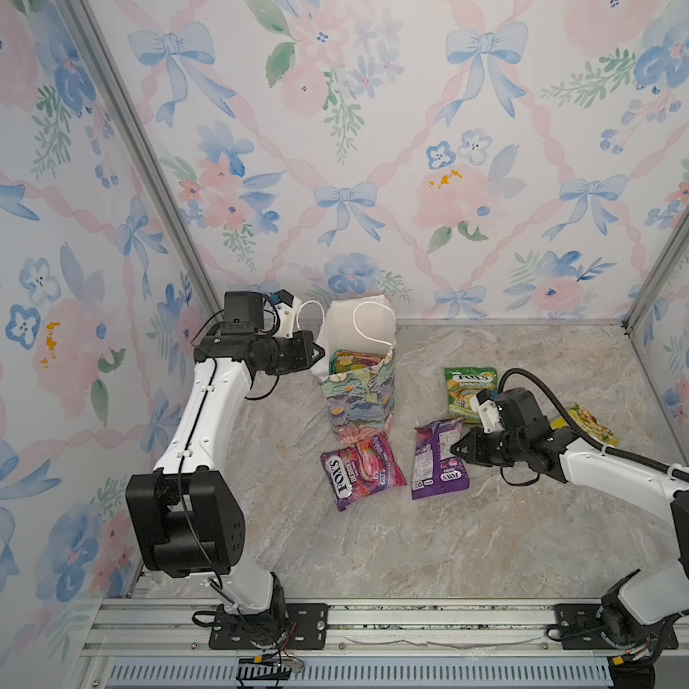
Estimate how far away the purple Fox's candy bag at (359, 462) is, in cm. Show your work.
Real size ≈ 14.2 cm
Edges: (328, 474), (390, 450)
Size in pixels = √((390 - 328)² + (474 - 450)²) = 66 px
Focal length ≈ 430 px
Distance = focal length · real size / size in pixels = 430 · 14.2 / 66 = 92.5 cm
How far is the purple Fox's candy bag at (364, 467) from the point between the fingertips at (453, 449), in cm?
19.2
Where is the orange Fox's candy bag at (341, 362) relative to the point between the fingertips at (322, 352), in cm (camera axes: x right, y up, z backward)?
1.8, -1.9, -13.1
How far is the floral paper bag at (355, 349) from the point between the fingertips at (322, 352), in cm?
16.4
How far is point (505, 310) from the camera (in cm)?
125.4
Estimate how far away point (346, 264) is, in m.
1.128
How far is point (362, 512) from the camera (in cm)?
89.0
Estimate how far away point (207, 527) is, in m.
0.448
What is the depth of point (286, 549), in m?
0.841
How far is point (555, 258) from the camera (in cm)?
111.3
